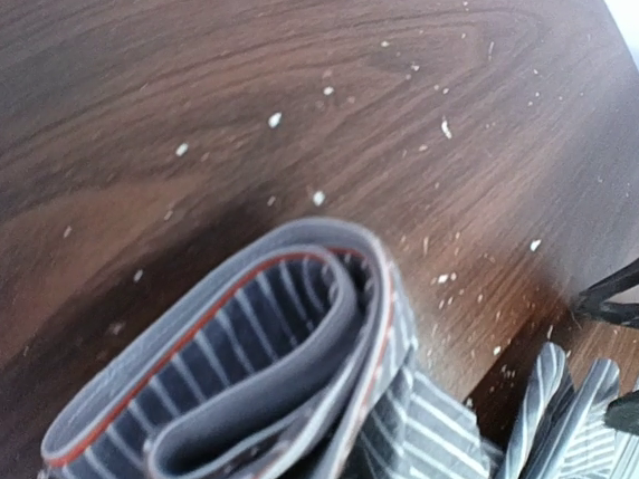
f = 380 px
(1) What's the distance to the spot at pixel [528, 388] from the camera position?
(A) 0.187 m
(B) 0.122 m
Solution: B
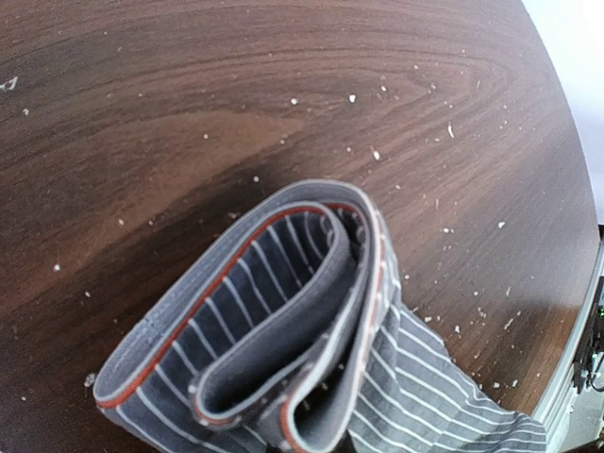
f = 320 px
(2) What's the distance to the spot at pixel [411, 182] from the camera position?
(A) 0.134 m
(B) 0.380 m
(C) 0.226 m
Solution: A
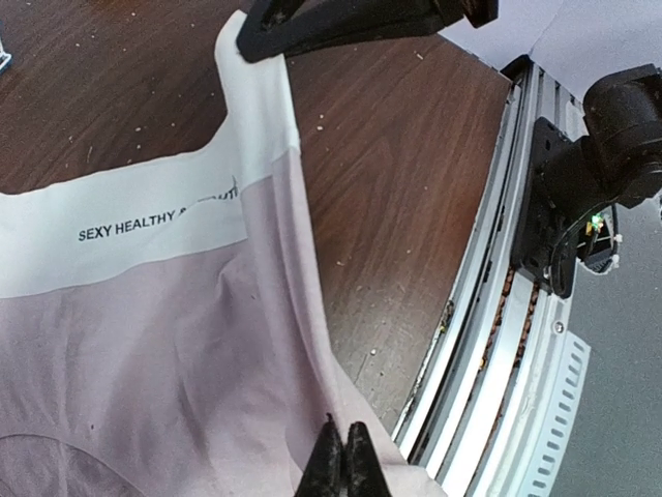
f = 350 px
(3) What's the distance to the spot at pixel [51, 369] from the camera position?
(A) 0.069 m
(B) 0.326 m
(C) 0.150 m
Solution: C
